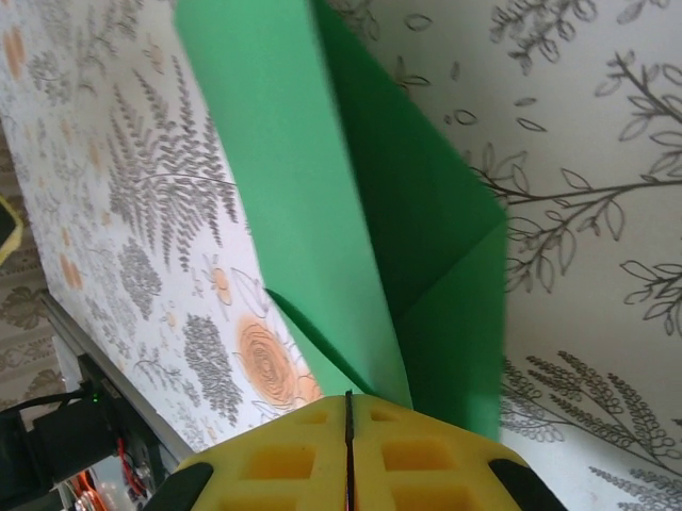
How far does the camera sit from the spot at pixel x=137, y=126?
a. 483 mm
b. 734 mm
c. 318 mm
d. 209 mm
d. 209 mm
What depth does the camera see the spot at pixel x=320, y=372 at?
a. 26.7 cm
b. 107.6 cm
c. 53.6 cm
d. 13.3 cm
d. 13.3 cm
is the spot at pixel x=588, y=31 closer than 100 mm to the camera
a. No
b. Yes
b. Yes
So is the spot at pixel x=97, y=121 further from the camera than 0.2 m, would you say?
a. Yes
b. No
a. Yes
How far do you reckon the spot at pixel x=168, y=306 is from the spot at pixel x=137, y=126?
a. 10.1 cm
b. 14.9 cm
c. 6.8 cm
a. 10.1 cm
